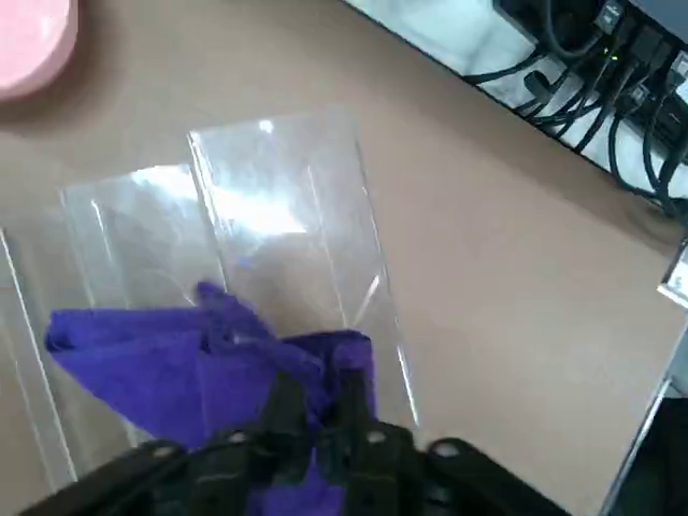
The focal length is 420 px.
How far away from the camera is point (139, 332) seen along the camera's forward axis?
22.7cm

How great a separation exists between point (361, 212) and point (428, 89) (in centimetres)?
12.0

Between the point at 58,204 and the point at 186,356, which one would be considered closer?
the point at 186,356

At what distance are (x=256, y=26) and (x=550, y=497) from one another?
49.4 cm

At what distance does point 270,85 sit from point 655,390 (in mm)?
460

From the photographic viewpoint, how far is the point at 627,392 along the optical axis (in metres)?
0.40

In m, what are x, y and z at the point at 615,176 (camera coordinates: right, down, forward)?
(0.244, -0.078, 0.375)

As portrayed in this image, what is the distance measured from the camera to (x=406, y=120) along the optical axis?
35.1 cm

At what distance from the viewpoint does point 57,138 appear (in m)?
0.31

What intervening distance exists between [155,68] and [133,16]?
0.04 metres

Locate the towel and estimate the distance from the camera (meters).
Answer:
[192,361], 0.221 meters

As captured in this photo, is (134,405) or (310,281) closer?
(134,405)

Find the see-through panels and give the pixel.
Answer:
[285, 203]

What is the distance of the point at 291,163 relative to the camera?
33.7cm

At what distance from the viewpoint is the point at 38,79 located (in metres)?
0.26

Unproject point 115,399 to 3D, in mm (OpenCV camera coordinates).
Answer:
(-125, 74, 223)

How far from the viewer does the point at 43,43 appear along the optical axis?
0.838 ft

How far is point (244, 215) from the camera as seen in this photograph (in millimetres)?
333

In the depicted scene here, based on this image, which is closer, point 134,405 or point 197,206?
point 134,405
